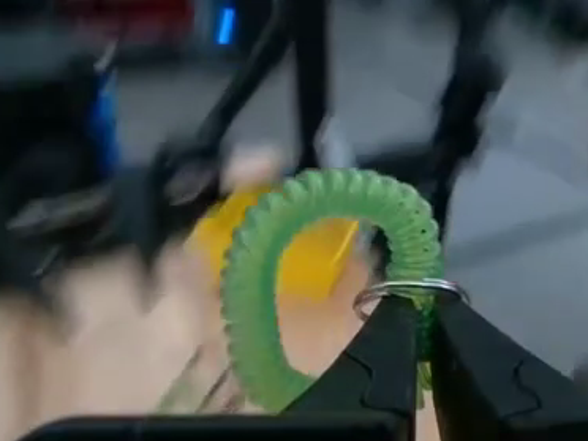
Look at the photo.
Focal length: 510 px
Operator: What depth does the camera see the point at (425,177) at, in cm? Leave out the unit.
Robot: 71
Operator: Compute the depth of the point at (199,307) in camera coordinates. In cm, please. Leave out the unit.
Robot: 51
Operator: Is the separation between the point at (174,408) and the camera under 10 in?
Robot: no
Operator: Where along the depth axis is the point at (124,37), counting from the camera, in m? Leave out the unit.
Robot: 3.37
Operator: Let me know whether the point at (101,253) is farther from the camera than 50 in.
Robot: no
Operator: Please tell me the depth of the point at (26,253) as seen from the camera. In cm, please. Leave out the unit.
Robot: 27
